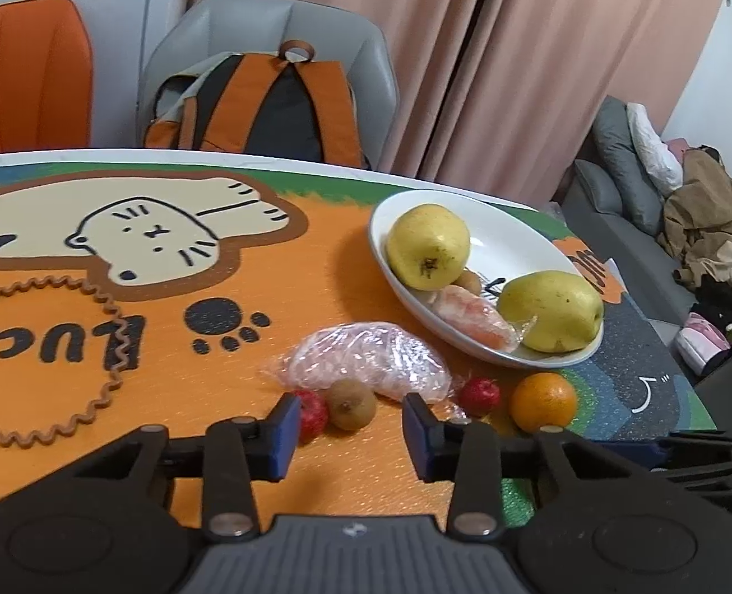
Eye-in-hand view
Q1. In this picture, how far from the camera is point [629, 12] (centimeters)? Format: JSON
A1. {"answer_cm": 129.4}

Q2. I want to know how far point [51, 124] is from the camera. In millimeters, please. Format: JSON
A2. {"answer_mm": 647}

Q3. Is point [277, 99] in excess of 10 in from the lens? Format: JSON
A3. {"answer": true}

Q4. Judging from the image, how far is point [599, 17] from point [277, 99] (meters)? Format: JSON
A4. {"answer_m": 1.628}

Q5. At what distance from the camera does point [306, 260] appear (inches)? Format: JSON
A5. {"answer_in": 12.5}

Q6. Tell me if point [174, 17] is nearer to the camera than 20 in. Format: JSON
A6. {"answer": false}

